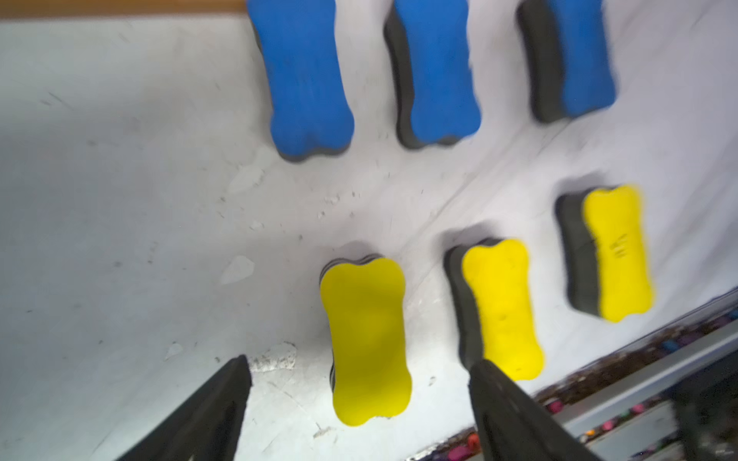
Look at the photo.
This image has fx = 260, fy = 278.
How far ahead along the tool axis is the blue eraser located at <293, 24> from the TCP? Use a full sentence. The along-axis distance from the fingertips to the blue eraser located at <293, 24> works out to 7.4 cm.
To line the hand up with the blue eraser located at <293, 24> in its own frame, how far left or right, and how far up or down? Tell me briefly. The gripper should go 3.0 cm left and 11.1 cm up.
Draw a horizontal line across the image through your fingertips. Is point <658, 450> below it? Yes.
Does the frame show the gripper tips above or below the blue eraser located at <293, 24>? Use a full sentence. In the frame, the gripper tips are below the blue eraser located at <293, 24>.
